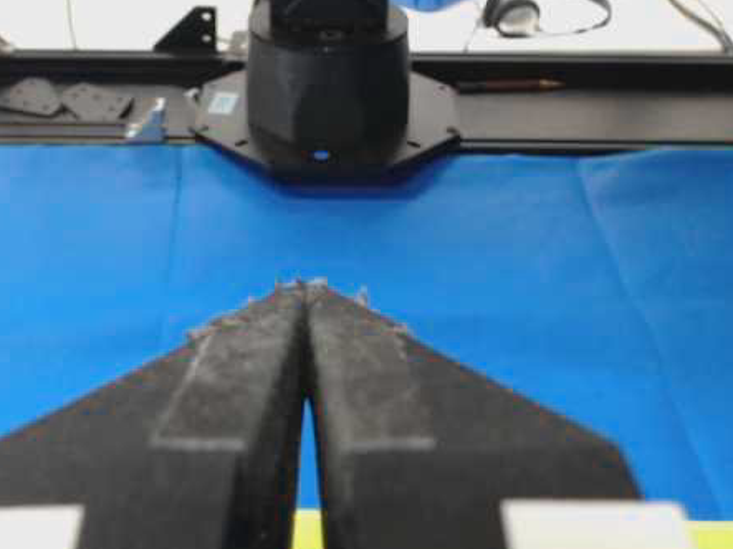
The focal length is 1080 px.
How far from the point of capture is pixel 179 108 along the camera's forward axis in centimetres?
88.3

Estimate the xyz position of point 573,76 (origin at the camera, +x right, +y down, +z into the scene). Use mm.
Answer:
(180, -172, 944)

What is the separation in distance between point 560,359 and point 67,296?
297 millimetres

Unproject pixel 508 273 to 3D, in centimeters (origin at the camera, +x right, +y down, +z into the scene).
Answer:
(9.1, -0.1, 69.2)

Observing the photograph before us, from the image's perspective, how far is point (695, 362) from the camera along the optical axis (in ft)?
2.04

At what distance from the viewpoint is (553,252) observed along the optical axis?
71.6 centimetres

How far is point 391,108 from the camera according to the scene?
30.34 inches

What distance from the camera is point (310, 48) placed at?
71.8 cm

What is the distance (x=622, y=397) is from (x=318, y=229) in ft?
0.79

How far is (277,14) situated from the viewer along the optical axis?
0.71 meters

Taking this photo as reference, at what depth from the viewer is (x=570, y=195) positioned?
0.78m

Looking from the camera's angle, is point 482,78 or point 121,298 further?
point 482,78

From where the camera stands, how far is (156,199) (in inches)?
29.66

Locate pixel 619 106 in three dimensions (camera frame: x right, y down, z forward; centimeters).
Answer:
(21.2, -14.1, 91.3)

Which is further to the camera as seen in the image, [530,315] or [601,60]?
[601,60]

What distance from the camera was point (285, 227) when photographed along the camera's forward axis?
2.392ft

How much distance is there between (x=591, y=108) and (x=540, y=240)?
22.5 cm

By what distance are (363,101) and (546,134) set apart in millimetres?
181

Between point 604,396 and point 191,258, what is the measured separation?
27.2 centimetres

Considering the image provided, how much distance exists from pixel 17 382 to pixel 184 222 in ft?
0.62
